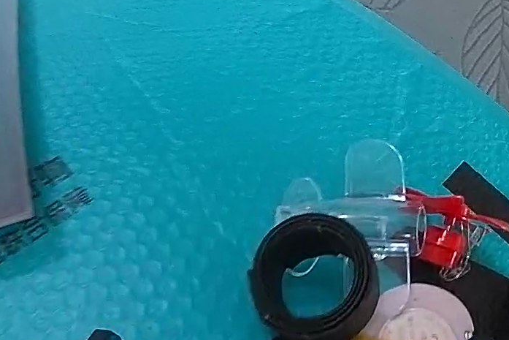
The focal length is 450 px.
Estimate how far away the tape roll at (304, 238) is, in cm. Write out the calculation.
True size ≈ 4.0 cm
Edge pixels: (273, 330), (358, 231)
Size in pixels = sqrt((358 - 273)^2 + (330 - 231)^2) = 130 px
Depth = focal length * true size / size in pixels = 450 * 4.0 / 130 = 13.8 cm
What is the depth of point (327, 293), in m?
0.17
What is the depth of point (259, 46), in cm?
24.8
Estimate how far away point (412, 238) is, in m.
0.17
